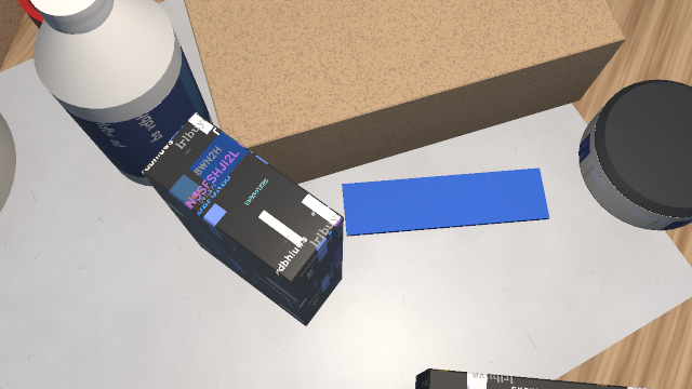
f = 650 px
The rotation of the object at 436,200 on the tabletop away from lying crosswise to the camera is 5°.
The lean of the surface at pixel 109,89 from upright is 33°.
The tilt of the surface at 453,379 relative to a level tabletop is 0°.
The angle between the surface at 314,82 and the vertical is 90°.
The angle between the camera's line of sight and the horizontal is 71°.
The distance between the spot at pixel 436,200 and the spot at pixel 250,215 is 6.3 inches.
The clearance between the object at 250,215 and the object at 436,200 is 0.9 inches.
